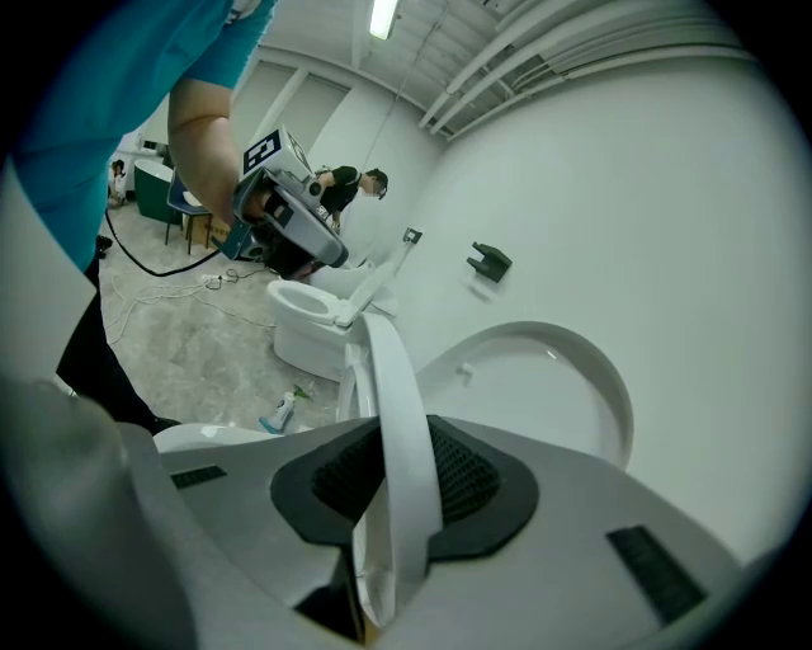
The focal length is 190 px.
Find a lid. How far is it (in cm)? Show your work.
Position in the image: (362, 296)
Edge pixels: (339, 324), (390, 263)
Span in the image = sqrt((390 - 339)**2 + (324 - 263)**2) = 80 px
Real span ~ 45.9 cm
Distance = focal length * real span / span in the image = 190 * 45.9 / 80 = 109.0 cm
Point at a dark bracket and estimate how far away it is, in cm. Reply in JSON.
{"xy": [495, 264], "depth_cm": 69.1}
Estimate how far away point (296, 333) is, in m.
1.016
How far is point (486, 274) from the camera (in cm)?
73.6
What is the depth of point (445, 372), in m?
0.380
